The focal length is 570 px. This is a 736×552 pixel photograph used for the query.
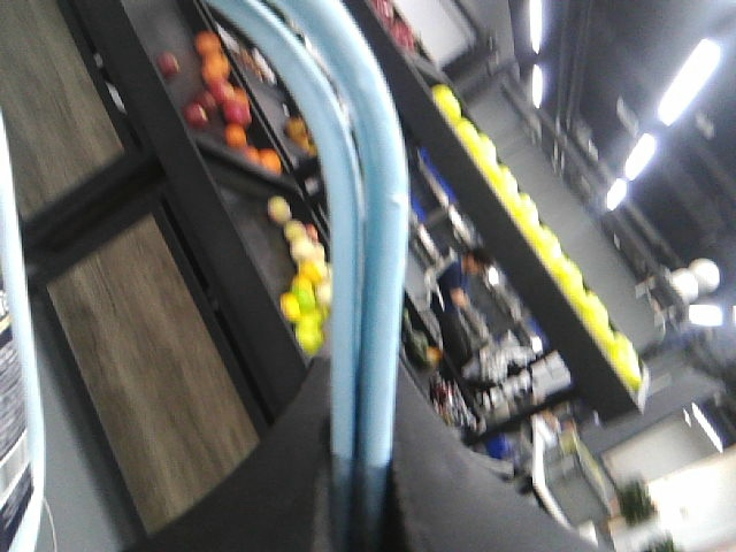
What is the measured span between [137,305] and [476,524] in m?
1.591

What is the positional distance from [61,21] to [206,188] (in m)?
0.762

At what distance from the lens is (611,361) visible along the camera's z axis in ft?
4.129

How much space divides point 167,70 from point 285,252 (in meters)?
0.609

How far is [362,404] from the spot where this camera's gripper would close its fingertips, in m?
0.041

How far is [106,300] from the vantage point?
1.574m

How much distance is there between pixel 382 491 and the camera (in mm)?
87

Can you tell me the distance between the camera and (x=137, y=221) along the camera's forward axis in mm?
1531

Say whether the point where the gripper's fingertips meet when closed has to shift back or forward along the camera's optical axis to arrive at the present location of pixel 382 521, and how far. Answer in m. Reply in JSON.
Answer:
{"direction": "back", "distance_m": 0.034}

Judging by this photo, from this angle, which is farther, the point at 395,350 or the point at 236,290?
the point at 236,290

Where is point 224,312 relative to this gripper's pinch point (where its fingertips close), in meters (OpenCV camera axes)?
(-0.318, 0.122, 1.281)

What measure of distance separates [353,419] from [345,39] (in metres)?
0.051

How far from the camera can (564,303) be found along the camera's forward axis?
114.1 cm

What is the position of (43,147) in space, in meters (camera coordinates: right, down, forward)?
(-0.894, -0.296, 1.652)

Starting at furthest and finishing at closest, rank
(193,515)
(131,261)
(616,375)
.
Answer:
(131,261)
(616,375)
(193,515)

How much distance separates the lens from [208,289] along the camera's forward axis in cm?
141.3

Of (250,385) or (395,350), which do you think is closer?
(395,350)

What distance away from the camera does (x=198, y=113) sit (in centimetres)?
147.2

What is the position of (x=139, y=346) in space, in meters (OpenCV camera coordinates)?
(-0.570, 0.257, 1.524)

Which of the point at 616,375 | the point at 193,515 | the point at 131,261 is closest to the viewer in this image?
the point at 193,515

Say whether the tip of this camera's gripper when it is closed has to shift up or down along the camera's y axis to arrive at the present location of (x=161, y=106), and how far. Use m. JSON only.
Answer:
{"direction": "up", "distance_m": 0.397}

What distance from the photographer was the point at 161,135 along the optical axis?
1.453m

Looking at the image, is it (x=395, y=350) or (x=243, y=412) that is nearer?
(x=395, y=350)

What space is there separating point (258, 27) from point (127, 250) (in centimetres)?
160.1

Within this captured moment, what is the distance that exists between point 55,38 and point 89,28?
195 millimetres

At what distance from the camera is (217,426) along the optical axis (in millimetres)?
1409

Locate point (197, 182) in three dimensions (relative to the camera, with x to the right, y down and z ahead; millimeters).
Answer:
(-395, -172, 1437)
